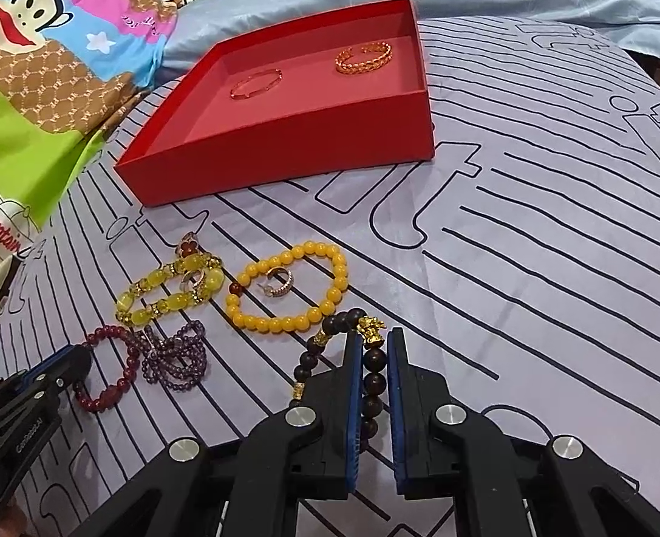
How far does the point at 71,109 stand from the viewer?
463 millimetres

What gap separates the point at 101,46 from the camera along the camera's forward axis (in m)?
0.50

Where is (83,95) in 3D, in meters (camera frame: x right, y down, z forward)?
(-0.423, -0.275, 0.480)

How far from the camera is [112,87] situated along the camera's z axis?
1.566 feet

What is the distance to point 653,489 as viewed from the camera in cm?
8.9

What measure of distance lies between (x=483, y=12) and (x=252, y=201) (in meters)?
0.44

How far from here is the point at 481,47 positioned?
1.017 feet

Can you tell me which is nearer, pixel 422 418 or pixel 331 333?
pixel 422 418

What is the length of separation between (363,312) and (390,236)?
0.162ft

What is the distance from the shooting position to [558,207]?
17.9 centimetres

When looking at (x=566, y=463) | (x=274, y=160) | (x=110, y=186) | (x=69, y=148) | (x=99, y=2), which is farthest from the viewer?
(x=99, y=2)

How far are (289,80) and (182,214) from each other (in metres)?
0.19

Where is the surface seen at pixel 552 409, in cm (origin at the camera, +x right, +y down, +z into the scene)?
(8.9, 5.9, 12.7)

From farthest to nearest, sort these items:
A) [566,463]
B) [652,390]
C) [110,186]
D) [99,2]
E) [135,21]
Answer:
[135,21]
[99,2]
[110,186]
[652,390]
[566,463]

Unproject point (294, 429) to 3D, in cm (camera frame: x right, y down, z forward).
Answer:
(-0.8, 3.5, 7.6)

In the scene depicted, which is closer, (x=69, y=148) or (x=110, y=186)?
(x=110, y=186)

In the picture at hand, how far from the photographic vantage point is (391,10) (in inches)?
13.27

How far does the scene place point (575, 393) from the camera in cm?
12.6

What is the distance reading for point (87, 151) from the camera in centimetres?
45.1

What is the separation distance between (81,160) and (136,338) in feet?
1.26

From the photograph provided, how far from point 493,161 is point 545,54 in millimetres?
185

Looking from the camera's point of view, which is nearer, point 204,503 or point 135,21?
point 204,503

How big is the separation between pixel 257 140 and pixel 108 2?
713 mm
